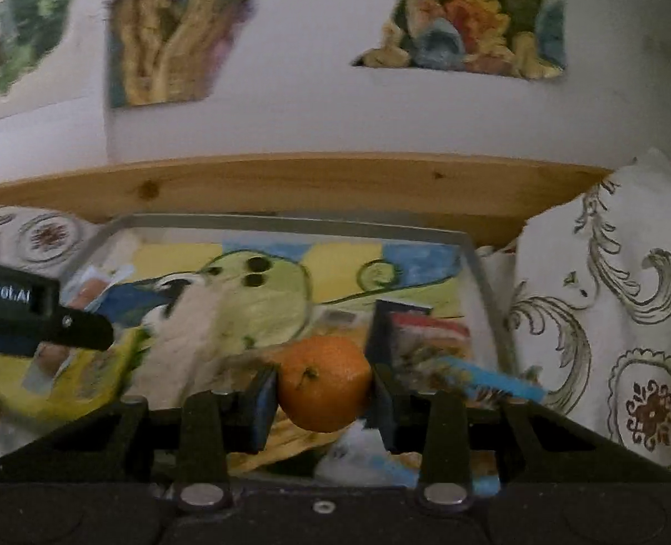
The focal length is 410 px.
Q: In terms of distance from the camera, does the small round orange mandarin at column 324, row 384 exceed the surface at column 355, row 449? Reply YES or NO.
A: NO
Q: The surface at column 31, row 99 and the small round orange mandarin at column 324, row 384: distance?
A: 22.3 inches
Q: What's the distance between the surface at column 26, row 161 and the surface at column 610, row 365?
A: 26.6 inches
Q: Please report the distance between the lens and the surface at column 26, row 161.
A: 17.7 inches
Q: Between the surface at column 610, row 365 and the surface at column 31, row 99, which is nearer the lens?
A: The surface at column 610, row 365
